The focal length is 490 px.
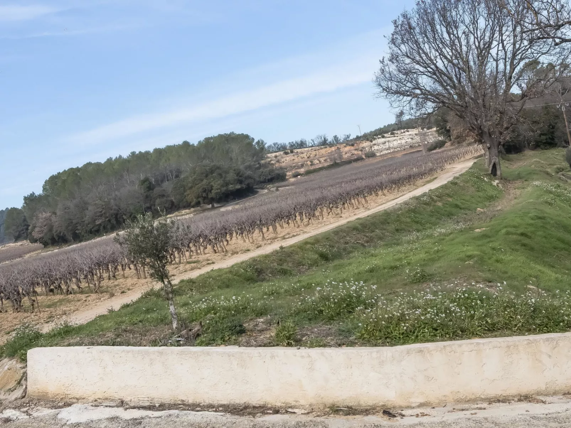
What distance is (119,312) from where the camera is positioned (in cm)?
1213

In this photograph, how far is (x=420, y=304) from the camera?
7.31 m

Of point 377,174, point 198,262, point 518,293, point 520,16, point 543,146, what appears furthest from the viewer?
point 543,146

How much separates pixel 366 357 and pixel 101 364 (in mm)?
3787

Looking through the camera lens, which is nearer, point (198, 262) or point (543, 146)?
point (198, 262)

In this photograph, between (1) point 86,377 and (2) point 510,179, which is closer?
(1) point 86,377

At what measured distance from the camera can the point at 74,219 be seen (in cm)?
5934

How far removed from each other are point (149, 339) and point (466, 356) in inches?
195

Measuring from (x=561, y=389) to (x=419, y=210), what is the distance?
823 inches

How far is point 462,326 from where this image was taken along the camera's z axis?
633 cm

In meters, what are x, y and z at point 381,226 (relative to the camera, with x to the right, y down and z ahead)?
(4.54, 0.59, 22.97)

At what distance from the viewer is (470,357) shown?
5488 mm

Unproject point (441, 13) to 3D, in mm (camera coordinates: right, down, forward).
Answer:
(10080, -12936, 31297)

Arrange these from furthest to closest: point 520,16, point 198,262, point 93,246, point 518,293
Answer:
1. point 93,246
2. point 198,262
3. point 520,16
4. point 518,293

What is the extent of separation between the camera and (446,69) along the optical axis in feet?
105

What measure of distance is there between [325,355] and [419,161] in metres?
49.5

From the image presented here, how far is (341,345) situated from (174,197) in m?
55.5

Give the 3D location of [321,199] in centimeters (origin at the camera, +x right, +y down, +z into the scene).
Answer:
(238, -100, 3234)

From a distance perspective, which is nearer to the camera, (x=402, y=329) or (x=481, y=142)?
(x=402, y=329)

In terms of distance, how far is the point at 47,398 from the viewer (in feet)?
23.7

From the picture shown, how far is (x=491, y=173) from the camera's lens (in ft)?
112

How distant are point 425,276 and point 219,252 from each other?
15380mm

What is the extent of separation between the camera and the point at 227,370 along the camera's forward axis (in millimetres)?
6176
